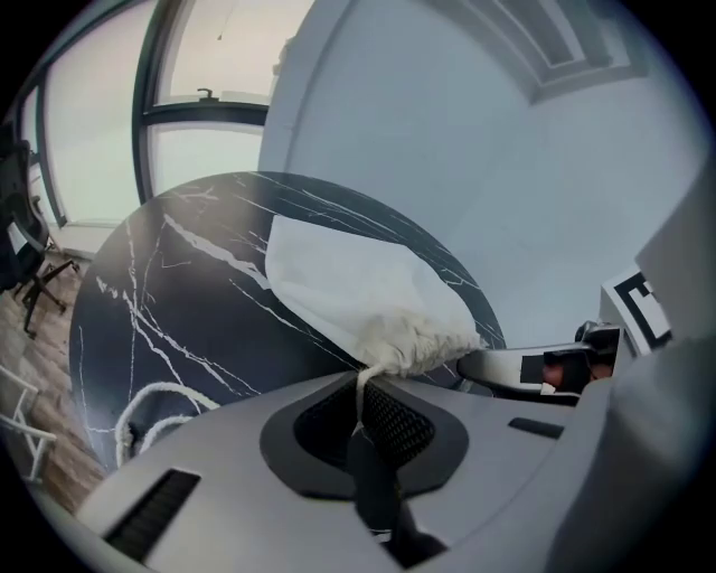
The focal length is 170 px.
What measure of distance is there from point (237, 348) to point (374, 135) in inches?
30.84

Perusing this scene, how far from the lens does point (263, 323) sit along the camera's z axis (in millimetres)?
141

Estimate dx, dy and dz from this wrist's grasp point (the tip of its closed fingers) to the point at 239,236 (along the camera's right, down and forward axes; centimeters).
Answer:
(-17.1, -12.5, 9.3)

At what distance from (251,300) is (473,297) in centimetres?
43.5

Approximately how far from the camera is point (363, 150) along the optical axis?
0.569 meters

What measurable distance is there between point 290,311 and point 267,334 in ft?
0.099

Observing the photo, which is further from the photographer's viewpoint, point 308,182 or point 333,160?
point 333,160

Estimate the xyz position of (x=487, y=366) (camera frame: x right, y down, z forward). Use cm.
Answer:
(11.2, 6.8, 11.8)

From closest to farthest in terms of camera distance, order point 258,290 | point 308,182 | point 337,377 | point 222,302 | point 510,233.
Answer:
1. point 337,377
2. point 222,302
3. point 258,290
4. point 308,182
5. point 510,233

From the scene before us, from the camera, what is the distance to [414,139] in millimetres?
546

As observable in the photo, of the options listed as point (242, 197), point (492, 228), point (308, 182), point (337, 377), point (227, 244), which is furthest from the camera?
point (492, 228)

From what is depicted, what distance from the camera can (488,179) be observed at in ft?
2.153

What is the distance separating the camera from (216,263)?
16.0cm

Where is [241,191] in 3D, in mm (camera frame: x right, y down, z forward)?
(-248, -205, 291)

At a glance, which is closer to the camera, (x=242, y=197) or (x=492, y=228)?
(x=242, y=197)

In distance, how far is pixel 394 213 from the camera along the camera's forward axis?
561mm

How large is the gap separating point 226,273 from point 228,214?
145 millimetres

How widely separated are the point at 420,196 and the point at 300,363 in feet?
2.859

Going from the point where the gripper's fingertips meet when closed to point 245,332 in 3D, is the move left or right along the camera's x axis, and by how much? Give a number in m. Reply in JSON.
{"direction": "left", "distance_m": 0.105}

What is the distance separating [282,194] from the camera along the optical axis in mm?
346

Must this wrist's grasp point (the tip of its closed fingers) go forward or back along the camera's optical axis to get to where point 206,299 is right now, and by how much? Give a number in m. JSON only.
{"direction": "forward", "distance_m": 0.020}

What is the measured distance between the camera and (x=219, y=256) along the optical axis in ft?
0.551

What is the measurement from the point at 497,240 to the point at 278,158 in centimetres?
98.4

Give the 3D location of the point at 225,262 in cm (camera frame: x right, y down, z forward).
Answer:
(-15.3, -3.0, 16.6)

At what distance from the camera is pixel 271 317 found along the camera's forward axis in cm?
14.9

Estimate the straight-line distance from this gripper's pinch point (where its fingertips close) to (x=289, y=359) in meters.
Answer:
0.068

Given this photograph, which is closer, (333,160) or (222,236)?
(222,236)
